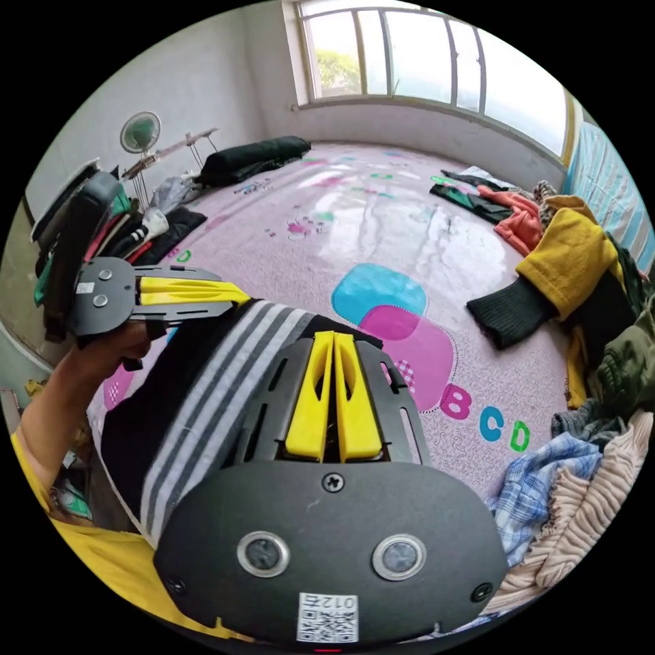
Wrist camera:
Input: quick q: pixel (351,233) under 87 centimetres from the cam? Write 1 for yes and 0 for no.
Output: 1
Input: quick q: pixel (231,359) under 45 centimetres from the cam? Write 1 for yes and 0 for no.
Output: 1
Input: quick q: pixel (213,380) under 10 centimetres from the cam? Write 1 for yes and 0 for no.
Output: 0
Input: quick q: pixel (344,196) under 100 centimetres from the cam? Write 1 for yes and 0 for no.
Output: 1
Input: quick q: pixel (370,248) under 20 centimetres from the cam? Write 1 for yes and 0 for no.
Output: 0
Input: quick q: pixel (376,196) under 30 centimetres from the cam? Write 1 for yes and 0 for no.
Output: 0
